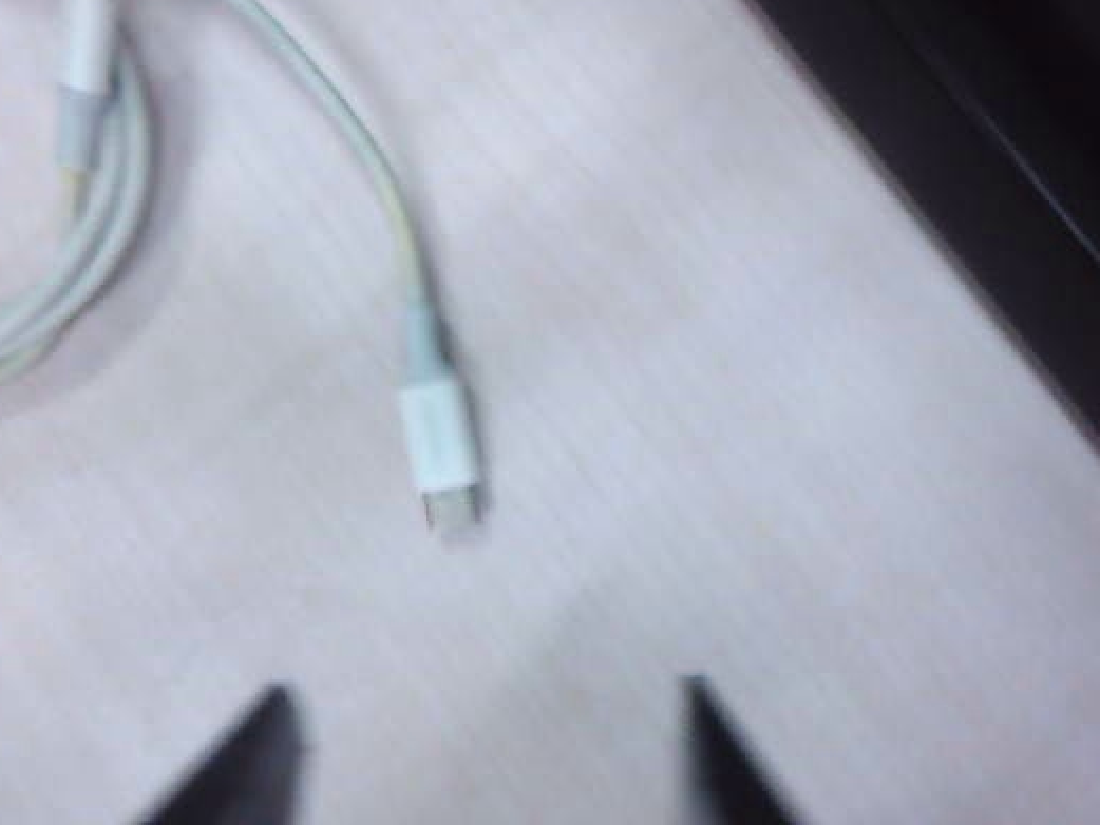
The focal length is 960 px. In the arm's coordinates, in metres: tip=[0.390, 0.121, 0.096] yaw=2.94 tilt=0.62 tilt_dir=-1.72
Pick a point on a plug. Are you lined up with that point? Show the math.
Plug: pixel (438, 444)
Going straight down, the gripper lands at: (550, 577)
Offset right in the picture ≈ -0.019 m
Offset up in the picture ≈ 0.021 m
Picture right, in the arm's axes = (cos(yaw), sin(yaw)) = (cos(2.94), sin(2.94)) = (-0.980, 0.200)
Picture up, in the arm's axes = (-sin(yaw), cos(yaw)) = (-0.200, -0.980)
Move = offset right * picture right + offset up * picture up = -0.019 * (-0.980, 0.200) + 0.021 * (-0.200, -0.980) = (0.014, -0.024) m
Target = tip + move = (0.390, 0.121) + (0.014, -0.024) = (0.404, 0.097) m
Length of the move = sqrt(0.014^2 + (-0.024)^2) = 0.028 m
Lined up (within 0.02 m)? 0.028 >= 0.02, so no
